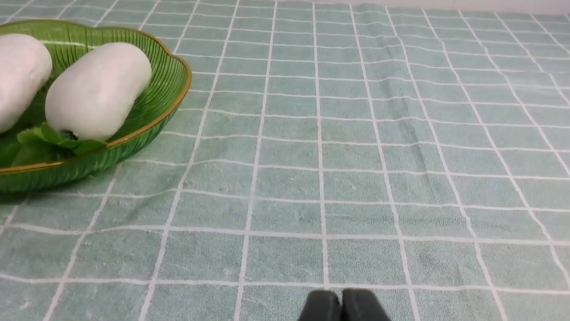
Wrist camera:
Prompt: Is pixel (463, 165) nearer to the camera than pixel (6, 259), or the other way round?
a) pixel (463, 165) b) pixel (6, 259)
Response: b)

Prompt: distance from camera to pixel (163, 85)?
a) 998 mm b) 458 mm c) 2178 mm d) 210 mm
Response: b)

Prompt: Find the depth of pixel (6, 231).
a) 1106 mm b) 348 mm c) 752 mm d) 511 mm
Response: b)

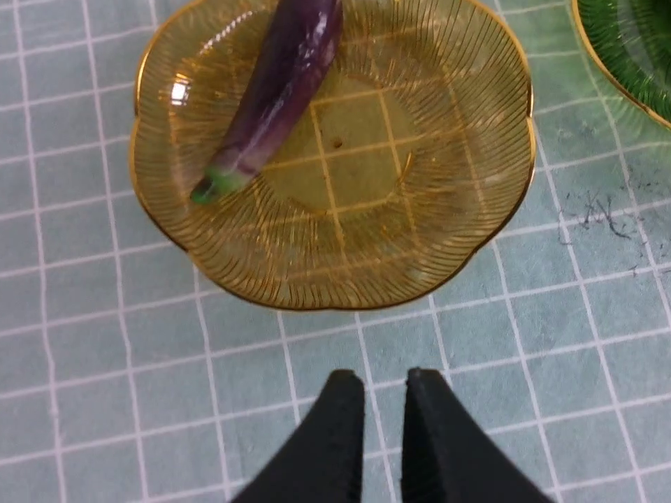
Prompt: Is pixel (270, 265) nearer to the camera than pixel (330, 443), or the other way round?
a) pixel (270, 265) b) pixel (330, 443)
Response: b)

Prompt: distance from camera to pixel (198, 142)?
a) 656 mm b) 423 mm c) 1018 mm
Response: b)

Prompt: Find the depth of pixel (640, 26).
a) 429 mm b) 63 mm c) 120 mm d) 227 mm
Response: a)

